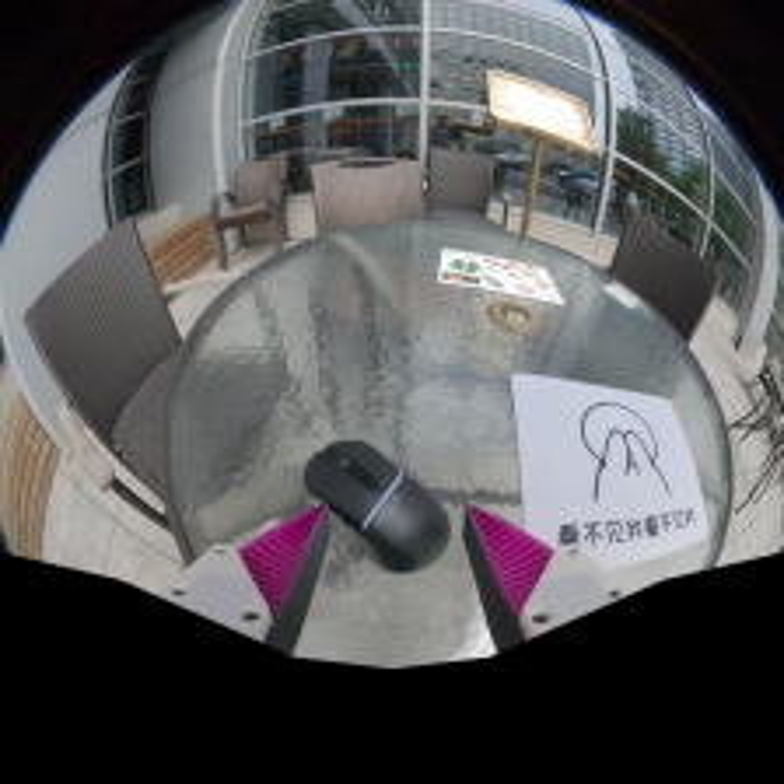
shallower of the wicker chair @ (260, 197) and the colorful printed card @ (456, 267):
colorful printed card
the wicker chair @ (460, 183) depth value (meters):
1.98
